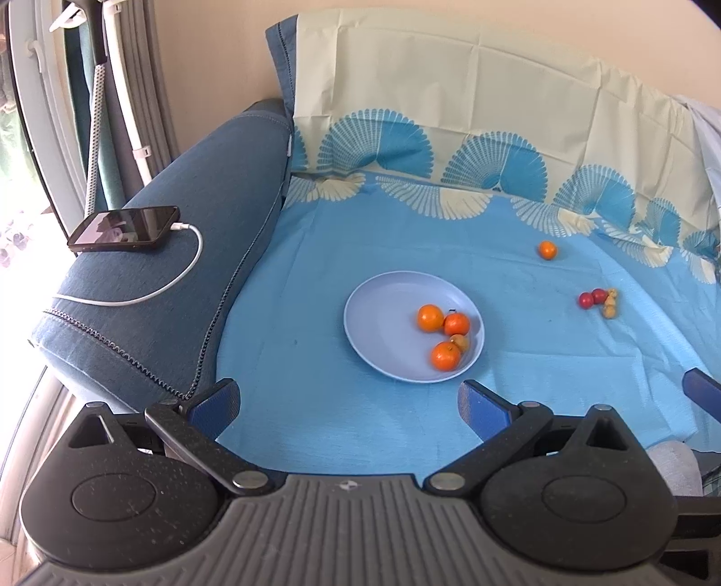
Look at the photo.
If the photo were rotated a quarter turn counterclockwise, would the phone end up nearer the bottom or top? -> bottom
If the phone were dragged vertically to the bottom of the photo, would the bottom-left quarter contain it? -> yes
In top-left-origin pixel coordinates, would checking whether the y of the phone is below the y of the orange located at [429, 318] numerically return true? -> yes
